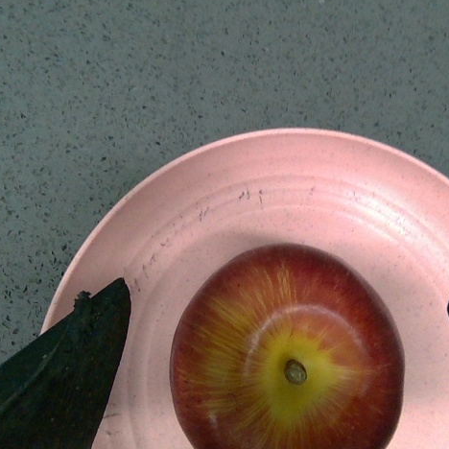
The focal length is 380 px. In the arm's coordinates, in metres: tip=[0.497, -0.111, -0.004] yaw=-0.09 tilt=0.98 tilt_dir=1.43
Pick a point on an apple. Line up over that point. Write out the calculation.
Apple: pixel (286, 353)
Going straight down, the gripper lands at: (283, 303)
Offset right in the picture ≈ 0.001 m
Offset up in the picture ≈ -0.014 m
Picture right, in the arm's axes = (cos(yaw), sin(yaw)) = (cos(-0.09), sin(-0.09)) = (0.996, -0.090)
Picture up, in the arm's axes = (-sin(yaw), cos(yaw)) = (0.090, 0.996)
Move = offset right × picture right + offset up × picture up = 0.001 × (0.996, -0.090) + (-0.014) × (0.090, 0.996) = (0.000, -0.014) m
New position = tip + move = (0.497, -0.111) + (0.000, -0.014) = (0.497, -0.125) m
Length of the move = √(0.000² + (-0.014)²) = 0.014 m
Lined up already (within 0.02 m)? 0.014 < 0.02, so yes
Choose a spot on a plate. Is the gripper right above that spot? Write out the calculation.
Plate: pixel (345, 195)
Going straight down, the gripper lands at: (283, 303)
Offset right in the picture ≈ 0.045 m
Offset up in the picture ≈ 0.072 m
Picture right, in the arm's axes = (cos(yaw), sin(yaw)) = (cos(-0.09), sin(-0.09)) = (0.996, -0.090)
Picture up, in the arm's axes = (-sin(yaw), cos(yaw)) = (0.090, 0.996)
Move = offset right × picture right + offset up × picture up = 0.045 × (0.996, -0.090) + 0.072 × (0.090, 0.996) = (0.051, 0.068) m
New position = tip + move = (0.497, -0.111) + (0.051, 0.068) = (0.548, -0.043) m
Length of the move = √(0.051² + 0.068²) = 0.085 m
Lined up (within 0.02 m)? 0.085 ≥ 0.02, so no
